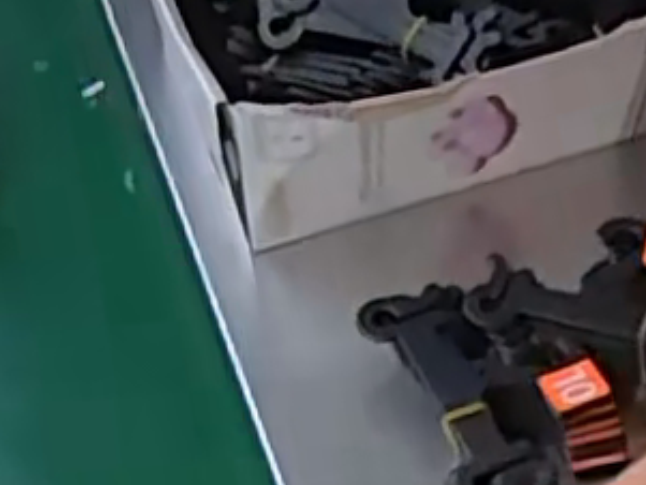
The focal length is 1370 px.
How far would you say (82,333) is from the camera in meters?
0.611

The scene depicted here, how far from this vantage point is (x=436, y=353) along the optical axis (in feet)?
1.710

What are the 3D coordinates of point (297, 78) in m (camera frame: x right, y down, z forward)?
(-0.011, -0.070, 0.586)

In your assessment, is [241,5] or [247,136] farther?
[241,5]

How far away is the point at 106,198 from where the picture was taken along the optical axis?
2.194 feet

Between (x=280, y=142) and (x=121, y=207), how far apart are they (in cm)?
14.2

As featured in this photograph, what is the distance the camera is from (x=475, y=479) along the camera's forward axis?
48.0cm

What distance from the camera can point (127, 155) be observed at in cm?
68.1

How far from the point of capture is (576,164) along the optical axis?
62.5 centimetres

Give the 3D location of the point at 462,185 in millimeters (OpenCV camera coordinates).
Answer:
(63, -25, 617)

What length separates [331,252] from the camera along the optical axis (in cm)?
61.5

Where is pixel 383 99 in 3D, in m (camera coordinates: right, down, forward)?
(0.024, -0.056, 0.540)

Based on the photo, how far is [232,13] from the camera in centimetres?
62.0

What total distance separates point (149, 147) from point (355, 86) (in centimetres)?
15.6

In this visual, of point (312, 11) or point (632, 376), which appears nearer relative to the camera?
point (632, 376)

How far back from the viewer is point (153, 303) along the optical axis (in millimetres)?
628

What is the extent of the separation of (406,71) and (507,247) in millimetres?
105

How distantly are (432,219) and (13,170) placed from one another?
21.1 centimetres

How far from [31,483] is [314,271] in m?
0.156

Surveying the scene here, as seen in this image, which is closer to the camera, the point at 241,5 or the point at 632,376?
the point at 632,376
